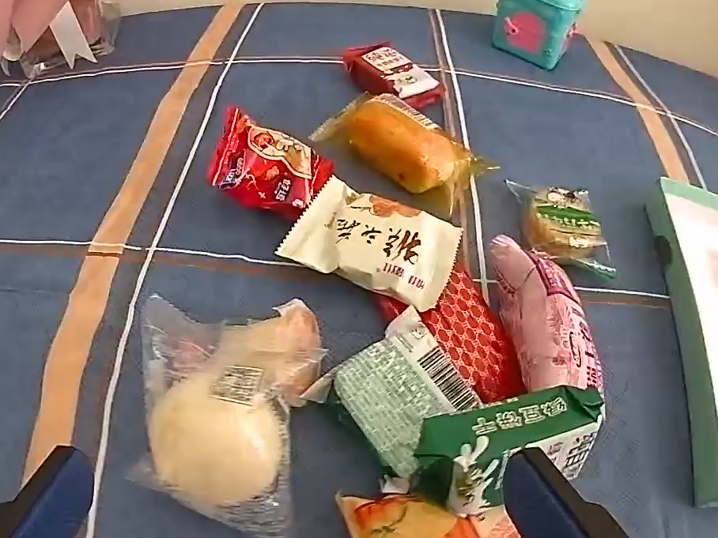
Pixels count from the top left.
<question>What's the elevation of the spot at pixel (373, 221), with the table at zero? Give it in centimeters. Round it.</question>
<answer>3</answer>
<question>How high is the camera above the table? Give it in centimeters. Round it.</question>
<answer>22</answer>
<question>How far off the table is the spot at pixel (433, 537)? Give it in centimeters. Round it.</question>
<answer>3</answer>
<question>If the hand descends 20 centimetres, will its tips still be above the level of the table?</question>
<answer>No.</answer>
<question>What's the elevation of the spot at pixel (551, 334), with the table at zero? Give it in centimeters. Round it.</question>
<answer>4</answer>
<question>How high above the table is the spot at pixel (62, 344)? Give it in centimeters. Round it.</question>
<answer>0</answer>
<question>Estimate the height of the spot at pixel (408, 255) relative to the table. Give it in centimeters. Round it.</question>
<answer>3</answer>
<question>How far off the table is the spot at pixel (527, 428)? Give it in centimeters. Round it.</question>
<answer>6</answer>
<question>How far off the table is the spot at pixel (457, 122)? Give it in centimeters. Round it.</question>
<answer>0</answer>
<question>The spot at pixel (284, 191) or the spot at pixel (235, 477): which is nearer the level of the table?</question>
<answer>spot at pixel (284, 191)</answer>
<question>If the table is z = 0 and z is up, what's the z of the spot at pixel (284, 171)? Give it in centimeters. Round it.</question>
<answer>3</answer>
